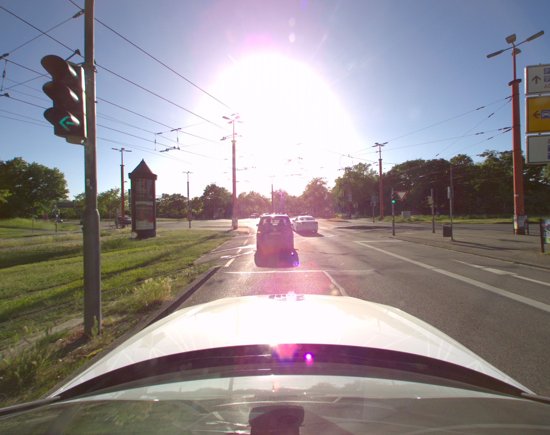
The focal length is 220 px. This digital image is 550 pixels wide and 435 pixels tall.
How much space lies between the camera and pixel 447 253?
8275 millimetres

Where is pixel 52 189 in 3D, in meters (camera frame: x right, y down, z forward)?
(-44.65, -5.51, 45.45)

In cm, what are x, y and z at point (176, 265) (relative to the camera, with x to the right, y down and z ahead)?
(-312, 150, 706)

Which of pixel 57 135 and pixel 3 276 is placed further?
pixel 3 276

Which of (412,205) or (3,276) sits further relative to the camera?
(412,205)

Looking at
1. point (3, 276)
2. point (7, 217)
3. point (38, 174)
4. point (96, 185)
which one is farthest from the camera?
point (38, 174)

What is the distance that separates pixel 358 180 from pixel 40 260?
71.2m

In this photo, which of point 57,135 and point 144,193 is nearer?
point 57,135

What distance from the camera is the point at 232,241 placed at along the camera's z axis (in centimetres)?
1353

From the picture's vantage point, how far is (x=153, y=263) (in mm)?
7443

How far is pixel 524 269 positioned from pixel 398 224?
70.2 ft

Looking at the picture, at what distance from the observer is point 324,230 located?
2108 centimetres

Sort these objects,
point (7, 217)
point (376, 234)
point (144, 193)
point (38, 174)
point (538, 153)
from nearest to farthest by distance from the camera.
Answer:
1. point (538, 153)
2. point (144, 193)
3. point (376, 234)
4. point (7, 217)
5. point (38, 174)

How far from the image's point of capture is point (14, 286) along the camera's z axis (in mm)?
5117

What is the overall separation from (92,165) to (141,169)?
14.2 m

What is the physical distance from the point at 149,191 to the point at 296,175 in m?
12.6

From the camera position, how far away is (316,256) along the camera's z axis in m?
8.02

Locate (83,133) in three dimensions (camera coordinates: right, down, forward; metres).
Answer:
(-2.26, -0.98, 2.64)

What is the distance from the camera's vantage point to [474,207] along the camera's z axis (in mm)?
45712

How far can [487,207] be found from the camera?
44.7 m

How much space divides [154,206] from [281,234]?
35.9 feet

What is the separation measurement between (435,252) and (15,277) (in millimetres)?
13613

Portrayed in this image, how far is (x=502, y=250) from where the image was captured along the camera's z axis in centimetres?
835
